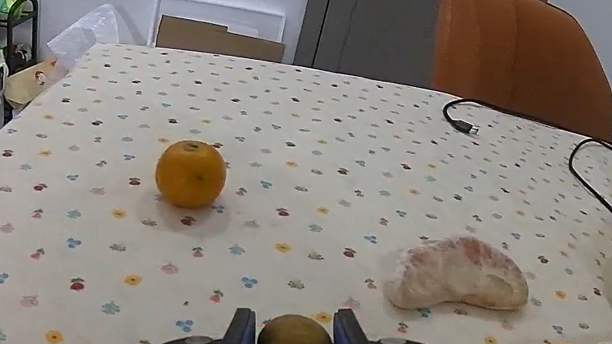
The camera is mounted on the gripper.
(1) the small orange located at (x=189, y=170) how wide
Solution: 3.8 centimetres
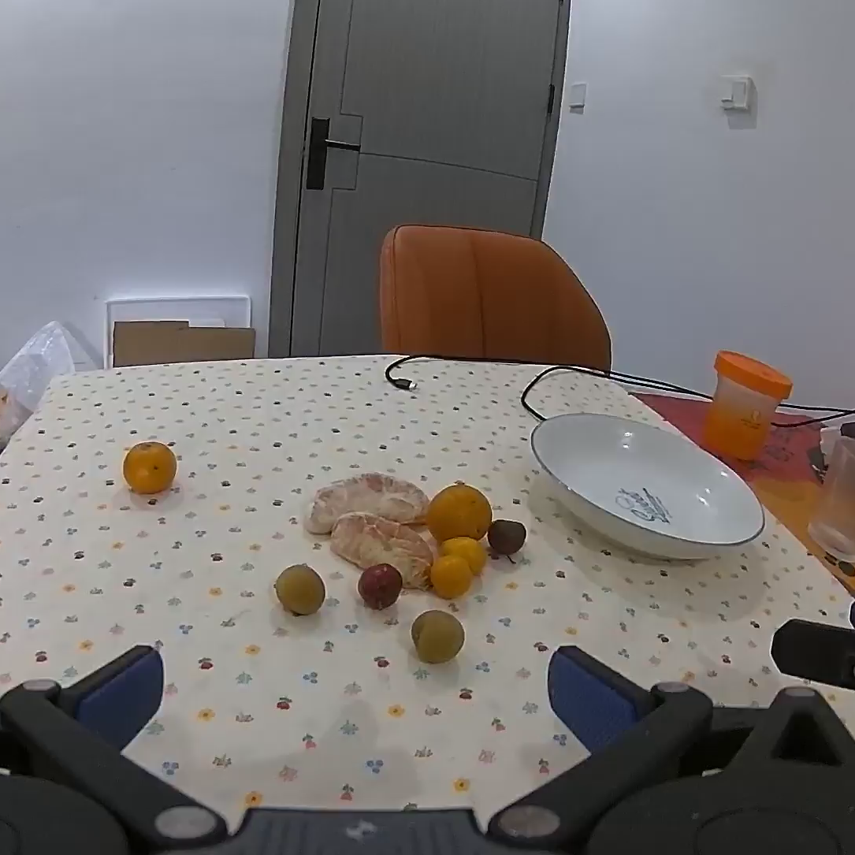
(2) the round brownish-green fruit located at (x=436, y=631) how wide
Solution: 2.6 centimetres
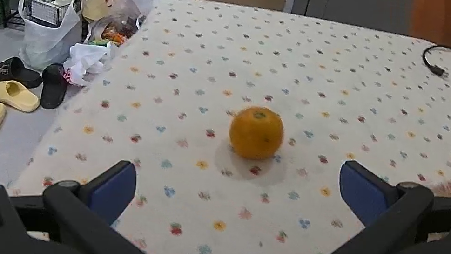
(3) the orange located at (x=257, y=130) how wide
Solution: 3.8 centimetres
